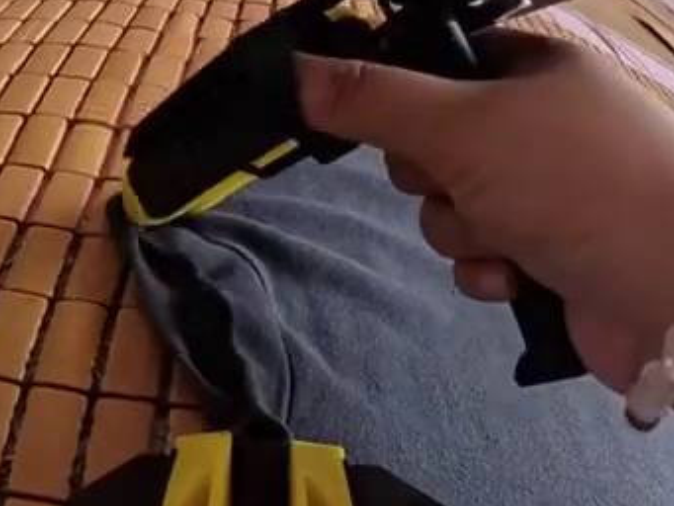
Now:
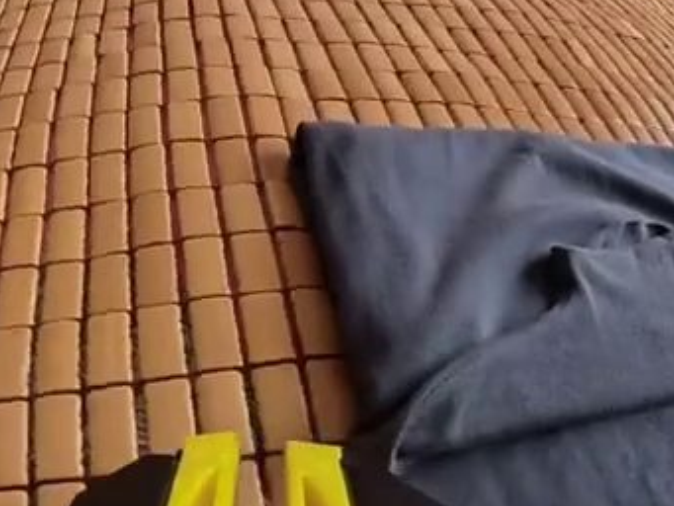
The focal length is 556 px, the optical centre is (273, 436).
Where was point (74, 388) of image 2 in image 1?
[82, 387]
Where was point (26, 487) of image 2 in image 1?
out of view
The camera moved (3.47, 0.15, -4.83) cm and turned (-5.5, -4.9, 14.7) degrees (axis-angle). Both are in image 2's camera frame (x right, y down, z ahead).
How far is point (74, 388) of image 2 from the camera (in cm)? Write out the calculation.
Match in image 1: (82, 387)
Lens distortion: too large to triangulate
Depth by eye ~ 25.3 cm
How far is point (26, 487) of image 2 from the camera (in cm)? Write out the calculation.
Match in image 1: out of view, so can't triangulate
Depth by eye ~ 23.6 cm
